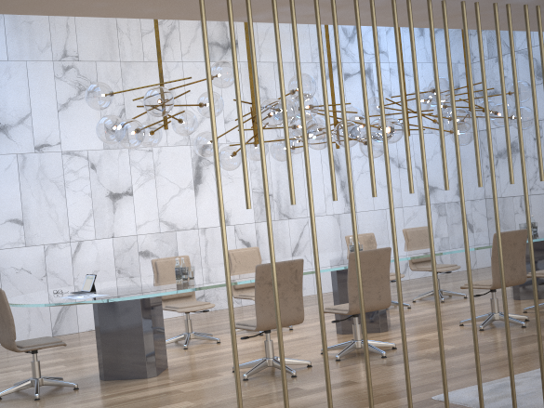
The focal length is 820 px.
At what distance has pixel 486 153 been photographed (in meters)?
15.4

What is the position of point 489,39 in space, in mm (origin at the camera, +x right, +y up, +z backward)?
(3873, 2941, -15153)

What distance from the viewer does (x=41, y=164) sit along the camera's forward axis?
1097 cm

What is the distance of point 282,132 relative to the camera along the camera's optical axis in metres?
13.1

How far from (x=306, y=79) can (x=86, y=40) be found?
447 centimetres

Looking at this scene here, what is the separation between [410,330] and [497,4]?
5083 mm

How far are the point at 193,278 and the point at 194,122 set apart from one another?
170 cm

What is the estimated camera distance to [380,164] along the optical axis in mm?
14203

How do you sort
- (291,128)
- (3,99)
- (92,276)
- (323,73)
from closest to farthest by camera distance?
(323,73) → (92,276) → (291,128) → (3,99)

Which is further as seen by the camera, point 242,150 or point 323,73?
point 323,73

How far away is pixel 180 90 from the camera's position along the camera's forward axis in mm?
12201

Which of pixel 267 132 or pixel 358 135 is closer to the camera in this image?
pixel 358 135

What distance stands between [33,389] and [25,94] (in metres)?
4.87

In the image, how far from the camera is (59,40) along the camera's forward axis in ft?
36.8

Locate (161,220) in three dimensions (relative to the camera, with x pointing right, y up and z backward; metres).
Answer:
(-1.61, -0.24, -11.91)

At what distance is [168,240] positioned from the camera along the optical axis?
12.0m

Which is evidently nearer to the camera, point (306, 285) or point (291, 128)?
point (291, 128)

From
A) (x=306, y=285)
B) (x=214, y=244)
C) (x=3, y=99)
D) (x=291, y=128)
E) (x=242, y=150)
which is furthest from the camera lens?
(x=306, y=285)

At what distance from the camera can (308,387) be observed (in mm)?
6645

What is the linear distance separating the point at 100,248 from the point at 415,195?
19.3 feet

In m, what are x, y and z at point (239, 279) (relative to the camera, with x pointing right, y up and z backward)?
(-0.30, -0.69, -7.56)

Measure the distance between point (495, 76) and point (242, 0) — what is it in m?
11.8

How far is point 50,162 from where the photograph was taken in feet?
36.2
